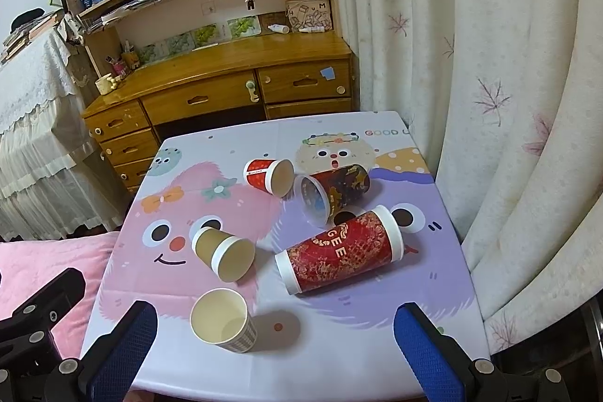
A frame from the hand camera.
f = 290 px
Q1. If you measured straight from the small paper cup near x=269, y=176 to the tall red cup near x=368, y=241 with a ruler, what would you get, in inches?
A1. ~8.9 in

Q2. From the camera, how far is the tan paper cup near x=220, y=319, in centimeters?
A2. ~39.6 cm

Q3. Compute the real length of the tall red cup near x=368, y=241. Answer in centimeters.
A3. ~17.4 cm

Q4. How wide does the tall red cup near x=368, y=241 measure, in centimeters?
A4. ~7.2 cm

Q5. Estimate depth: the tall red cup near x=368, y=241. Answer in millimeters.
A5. ~372 mm

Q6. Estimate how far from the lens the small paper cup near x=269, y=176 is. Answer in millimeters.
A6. ~514 mm

